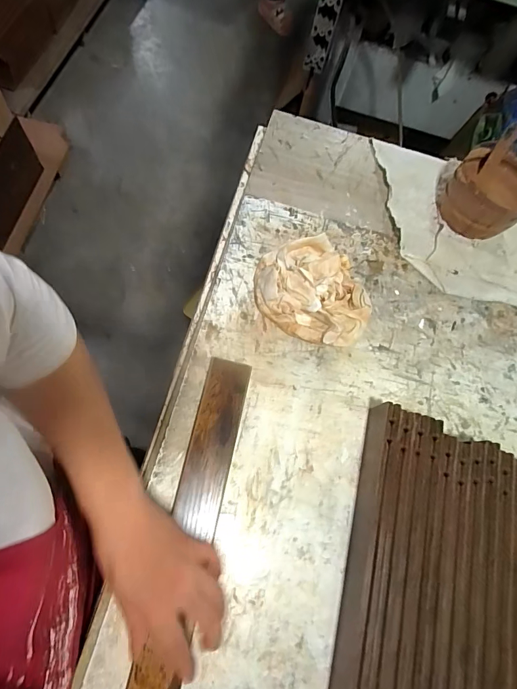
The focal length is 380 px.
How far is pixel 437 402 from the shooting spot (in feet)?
1.499

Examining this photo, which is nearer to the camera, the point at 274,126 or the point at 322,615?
the point at 322,615

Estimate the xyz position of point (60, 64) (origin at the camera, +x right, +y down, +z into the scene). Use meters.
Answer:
(-0.967, -1.357, 1.822)

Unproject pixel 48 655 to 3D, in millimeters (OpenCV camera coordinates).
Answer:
(-135, 201, 224)

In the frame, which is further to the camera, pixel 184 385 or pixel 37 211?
pixel 37 211

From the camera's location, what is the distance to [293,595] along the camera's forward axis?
1.202 ft

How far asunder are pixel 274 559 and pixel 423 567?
0.139 meters

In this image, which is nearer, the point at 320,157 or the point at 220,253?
the point at 220,253

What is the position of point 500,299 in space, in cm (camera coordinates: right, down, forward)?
(31.0, -5.6, 51.5)

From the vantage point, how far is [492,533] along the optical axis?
1.229 ft

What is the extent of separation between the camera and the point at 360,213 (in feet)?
1.749

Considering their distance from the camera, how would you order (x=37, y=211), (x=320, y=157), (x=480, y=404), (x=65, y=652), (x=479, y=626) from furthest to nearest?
(x=37, y=211), (x=320, y=157), (x=480, y=404), (x=479, y=626), (x=65, y=652)

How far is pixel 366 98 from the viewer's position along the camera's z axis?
133.3 cm

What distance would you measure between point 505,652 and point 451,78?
1.456 m

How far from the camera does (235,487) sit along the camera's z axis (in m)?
0.389

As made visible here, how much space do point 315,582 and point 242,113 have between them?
6.261ft

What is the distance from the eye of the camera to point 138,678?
31.2 centimetres

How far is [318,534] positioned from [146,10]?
2.714 metres

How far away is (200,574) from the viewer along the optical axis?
30.4 centimetres

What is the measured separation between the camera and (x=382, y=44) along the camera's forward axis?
3.951 ft

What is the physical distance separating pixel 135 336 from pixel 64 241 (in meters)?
0.482

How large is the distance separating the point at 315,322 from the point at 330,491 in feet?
0.626

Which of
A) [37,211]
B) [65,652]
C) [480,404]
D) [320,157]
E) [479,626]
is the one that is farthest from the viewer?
[37,211]
